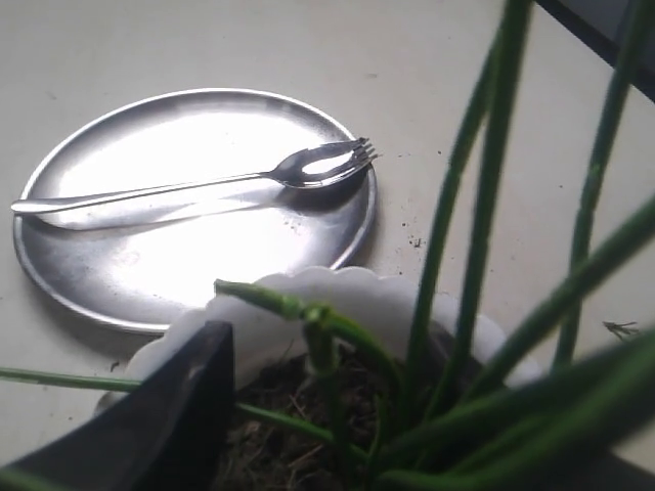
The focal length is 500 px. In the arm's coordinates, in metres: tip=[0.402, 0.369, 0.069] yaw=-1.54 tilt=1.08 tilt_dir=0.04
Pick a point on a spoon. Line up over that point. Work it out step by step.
Spoon: pixel (206, 184)
Spot straight below the gripper: (325, 484)
Gap right in the picture ~ -0.076 m
Gap up in the picture ~ 0.180 m
Picture right, in the arm's axes = (cos(yaw), sin(yaw)) = (cos(-1.54), sin(-1.54)) = (0.031, -1.000)
Picture up, in the arm's axes = (-sin(yaw), cos(yaw)) = (1.000, 0.031)
Move = gap right * picture right + gap up * picture up = -0.076 * (0.031, -1.000) + 0.180 * (1.000, 0.031) = (0.178, 0.082) m
New position = tip + move = (0.402, 0.369) + (0.178, 0.082) = (0.580, 0.451) m
Length of the move = sqrt(0.178**2 + 0.082**2) = 0.196 m
Already lined up (within 0.02 m)? 0.196 >= 0.02, so no
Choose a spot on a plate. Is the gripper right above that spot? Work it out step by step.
Plate: pixel (91, 276)
Spot straight below the gripper: (325, 484)
Gap right in the picture ~ -0.125 m
Gap up in the picture ~ 0.104 m
Picture right, in the arm's axes = (cos(yaw), sin(yaw)) = (cos(-1.54), sin(-1.54)) = (0.031, -1.000)
Picture up, in the arm's axes = (-sin(yaw), cos(yaw)) = (1.000, 0.031)
Move = gap right * picture right + gap up * picture up = -0.125 * (0.031, -1.000) + 0.104 * (1.000, 0.031) = (0.100, 0.128) m
New position = tip + move = (0.402, 0.369) + (0.100, 0.128) = (0.502, 0.497) m
Length of the move = sqrt(0.100**2 + 0.128**2) = 0.162 m
Lined up (within 0.02 m)? 0.162 >= 0.02, so no
